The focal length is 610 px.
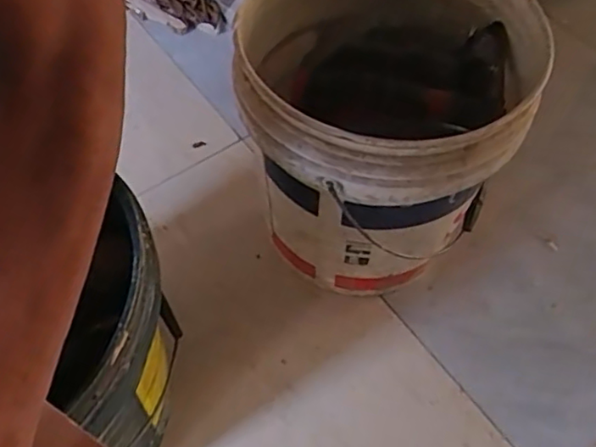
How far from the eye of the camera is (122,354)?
1.339 feet

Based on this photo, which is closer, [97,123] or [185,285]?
[97,123]

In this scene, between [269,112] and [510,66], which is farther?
[510,66]

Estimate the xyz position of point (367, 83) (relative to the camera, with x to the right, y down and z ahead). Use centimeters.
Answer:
(6.7, -13.5, 58.5)

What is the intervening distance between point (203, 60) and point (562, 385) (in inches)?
26.81

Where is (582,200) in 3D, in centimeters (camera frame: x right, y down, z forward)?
(38.4, -3.1, 82.0)

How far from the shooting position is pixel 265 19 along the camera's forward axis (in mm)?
620

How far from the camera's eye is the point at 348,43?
633mm

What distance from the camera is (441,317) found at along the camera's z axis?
740 millimetres

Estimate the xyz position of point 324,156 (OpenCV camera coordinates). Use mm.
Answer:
(22, -57, 517)

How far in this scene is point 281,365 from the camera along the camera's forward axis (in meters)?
0.71

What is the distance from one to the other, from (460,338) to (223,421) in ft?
0.95

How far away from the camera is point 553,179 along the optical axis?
2.760ft

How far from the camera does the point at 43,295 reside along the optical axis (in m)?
0.27

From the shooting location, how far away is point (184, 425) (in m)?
0.68

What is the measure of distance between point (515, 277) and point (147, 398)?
47.2cm

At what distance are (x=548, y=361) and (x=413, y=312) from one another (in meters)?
0.16

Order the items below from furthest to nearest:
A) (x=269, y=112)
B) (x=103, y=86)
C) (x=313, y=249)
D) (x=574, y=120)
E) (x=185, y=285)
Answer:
(x=574, y=120) > (x=185, y=285) > (x=313, y=249) > (x=269, y=112) > (x=103, y=86)

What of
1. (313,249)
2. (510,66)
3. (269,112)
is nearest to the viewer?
(269,112)

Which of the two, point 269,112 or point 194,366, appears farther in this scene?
point 194,366

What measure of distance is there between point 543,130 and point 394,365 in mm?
437

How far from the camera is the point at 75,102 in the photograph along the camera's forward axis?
24.6cm

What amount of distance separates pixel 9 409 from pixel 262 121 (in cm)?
32.6
